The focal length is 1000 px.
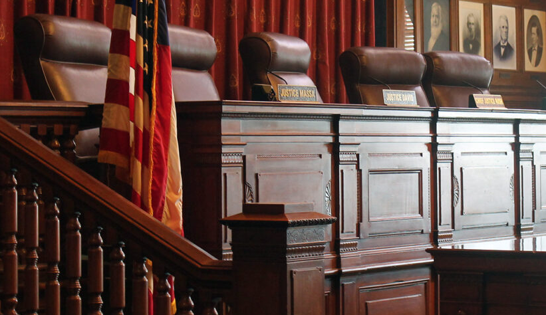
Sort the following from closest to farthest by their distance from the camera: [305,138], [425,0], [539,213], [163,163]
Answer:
[163,163] → [305,138] → [539,213] → [425,0]

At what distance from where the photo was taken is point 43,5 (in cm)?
614

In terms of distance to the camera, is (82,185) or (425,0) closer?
(82,185)

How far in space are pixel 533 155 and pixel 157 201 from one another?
2.87 metres

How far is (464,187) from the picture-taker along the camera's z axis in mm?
5579

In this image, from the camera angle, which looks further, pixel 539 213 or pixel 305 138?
pixel 539 213

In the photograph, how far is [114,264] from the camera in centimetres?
329

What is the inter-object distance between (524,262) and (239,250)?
1.15 meters

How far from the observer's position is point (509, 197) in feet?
19.2

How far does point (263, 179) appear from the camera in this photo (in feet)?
15.1

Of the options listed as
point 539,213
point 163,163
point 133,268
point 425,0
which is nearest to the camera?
point 133,268

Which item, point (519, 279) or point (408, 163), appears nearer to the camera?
point (519, 279)

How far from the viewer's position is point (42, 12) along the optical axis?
19.4 ft

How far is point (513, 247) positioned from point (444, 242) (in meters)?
1.80

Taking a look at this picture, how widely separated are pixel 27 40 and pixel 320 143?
1504 millimetres

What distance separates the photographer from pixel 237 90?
6.98 m

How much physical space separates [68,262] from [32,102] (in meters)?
1.09

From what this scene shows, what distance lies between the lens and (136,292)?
3.24 meters

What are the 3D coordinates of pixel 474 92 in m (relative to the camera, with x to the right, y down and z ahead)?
(1.50, -0.49, 7.37)

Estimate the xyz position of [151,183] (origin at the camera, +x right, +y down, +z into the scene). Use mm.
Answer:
(-473, 100, 4007)

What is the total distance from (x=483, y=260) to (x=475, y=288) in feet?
0.36

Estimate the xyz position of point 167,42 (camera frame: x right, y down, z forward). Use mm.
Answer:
(-448, -492, 4321)

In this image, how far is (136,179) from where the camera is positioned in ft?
13.1
